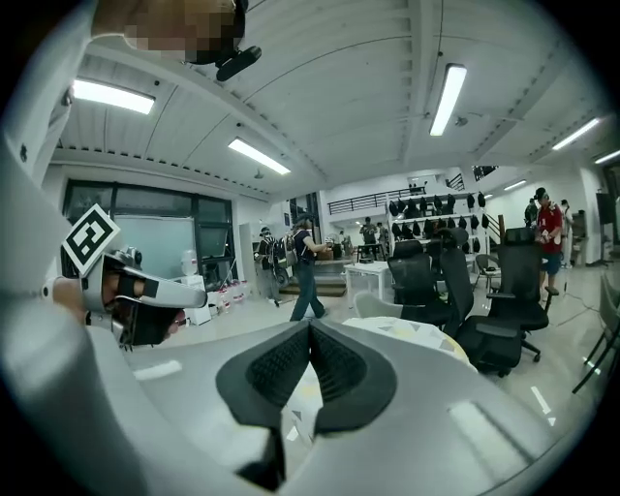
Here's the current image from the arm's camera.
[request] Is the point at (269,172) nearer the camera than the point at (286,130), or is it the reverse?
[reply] the point at (286,130)
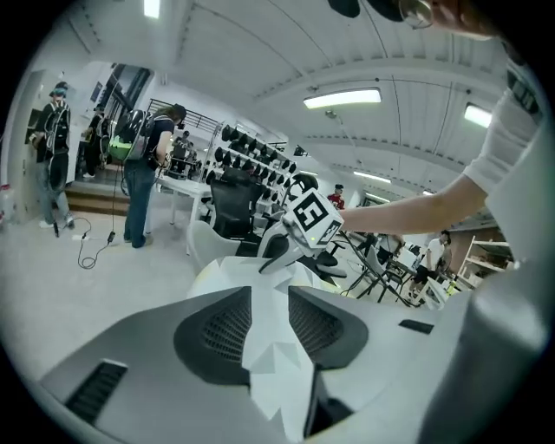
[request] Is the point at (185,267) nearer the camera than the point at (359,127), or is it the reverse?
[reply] the point at (185,267)
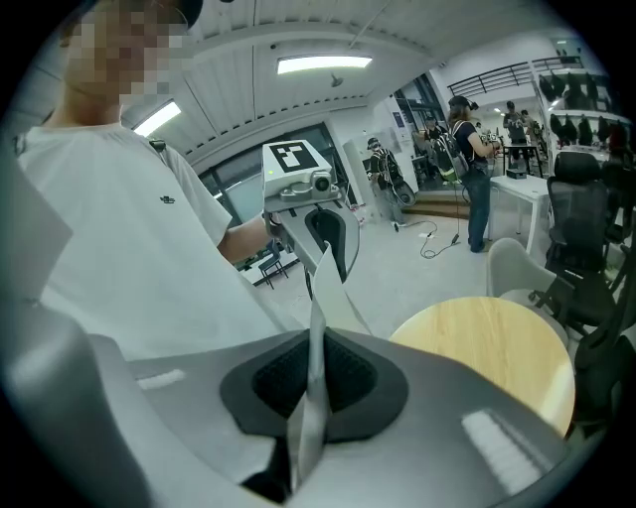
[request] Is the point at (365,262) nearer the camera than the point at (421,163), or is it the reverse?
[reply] the point at (365,262)
